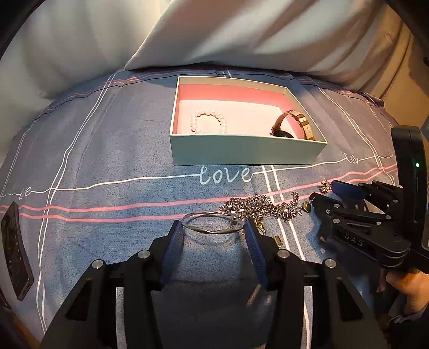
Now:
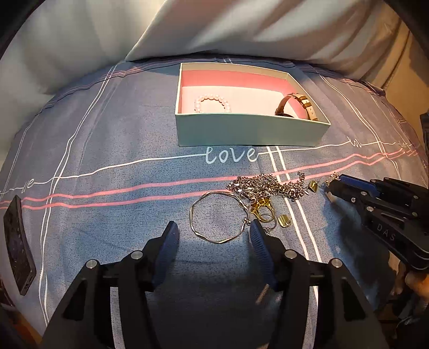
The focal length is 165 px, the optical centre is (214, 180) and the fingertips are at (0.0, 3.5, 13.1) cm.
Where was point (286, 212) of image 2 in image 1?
[278, 233]
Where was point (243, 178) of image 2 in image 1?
[236, 199]
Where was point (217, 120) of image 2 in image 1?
[212, 142]
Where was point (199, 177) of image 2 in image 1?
[192, 198]
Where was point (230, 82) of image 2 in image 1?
[228, 97]
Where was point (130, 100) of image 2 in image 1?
[127, 112]
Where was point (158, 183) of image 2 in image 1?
[152, 203]
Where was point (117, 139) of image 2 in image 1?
[112, 155]
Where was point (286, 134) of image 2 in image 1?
[282, 153]
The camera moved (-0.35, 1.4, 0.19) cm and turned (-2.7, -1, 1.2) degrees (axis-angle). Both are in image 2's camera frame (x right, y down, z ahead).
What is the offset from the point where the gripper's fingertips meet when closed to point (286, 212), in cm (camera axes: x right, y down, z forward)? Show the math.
Match in image 1: (278, 233)
Lens distortion: too large to triangulate
Depth by eye ≈ 15.9 cm
Right of the camera ≈ 7.5 cm
Down from the camera ≈ 3.4 cm
Offset = (right, down, depth) - fingertips = (7.5, 3.4, 15.9) - (0.0, 3.5, 13.1) = (7.5, -0.1, 2.8) cm
Between the fingers? no
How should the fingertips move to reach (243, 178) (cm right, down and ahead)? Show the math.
Match in image 1: (236, 199)
Lens distortion: small
Corrected for the turn = (236, 199) rotated by (2.7, 1, -1.2) degrees = (239, 191)
Shift in y = 191 - 178 = 13 px
Pixels from centre = 191 - 180 = 11 px
Depth = (focal length * move down - pixels from centre * move ahead) / shift = (165 * 1.4 - 11 * 0.19) / 13 = (231 - 2.09) / 13 = 228.91 / 13 = 17.6 cm
Right of the camera = (x - centre x) * depth / focal length = (243 - 214) * 17.6 / 165 = 3.1 cm
Down from the camera = (y - centre y) * depth / focal length = (178 - 180) * 17.6 / 165 = -0.2 cm
Offset = (right, down, depth) - fingertips = (3.1, -0.2, 17.6) - (0.0, 3.5, 13.1) = (3.1, -3.7, 4.5) cm
Between the fingers? no
